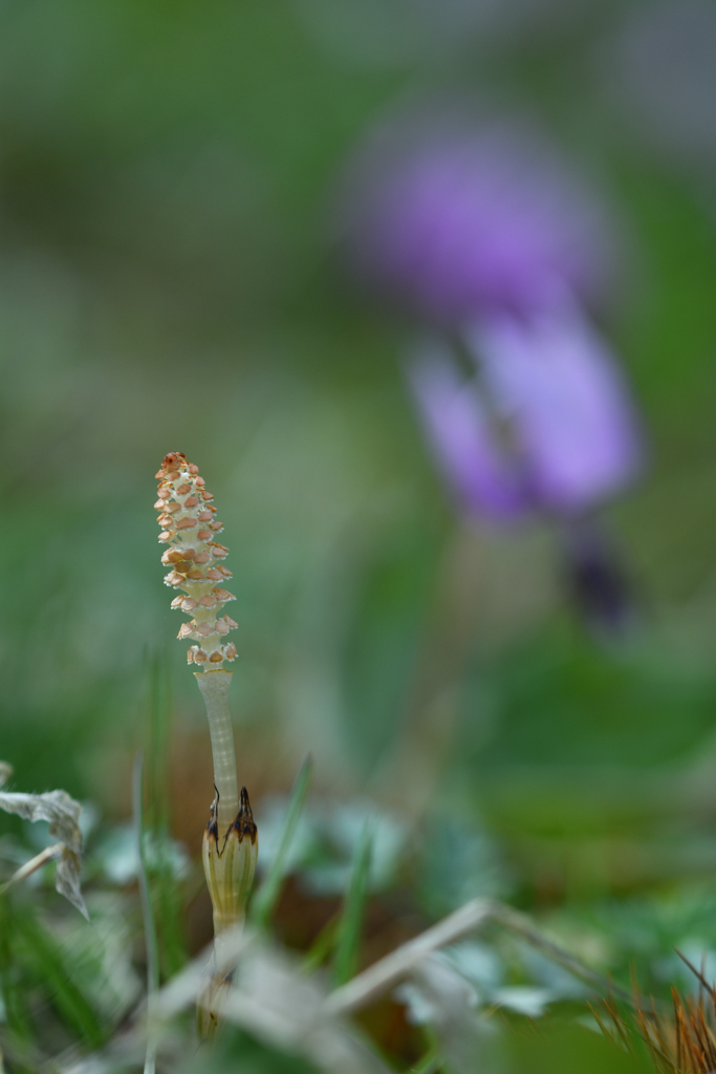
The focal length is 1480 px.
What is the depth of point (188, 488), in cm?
14.9
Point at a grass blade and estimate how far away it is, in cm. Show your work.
Pixel: (283, 849)
Opposite edges: (258, 924), (309, 754)
Size in the image = √((309 - 258)² + (924 - 754)²) = 177 px
True size ≈ 2.1 cm
Depth = focal length · true size / size in the image = 1480 · 2.1 / 177 = 17.6 cm
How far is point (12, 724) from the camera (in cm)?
24.3
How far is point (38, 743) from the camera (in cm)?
24.1
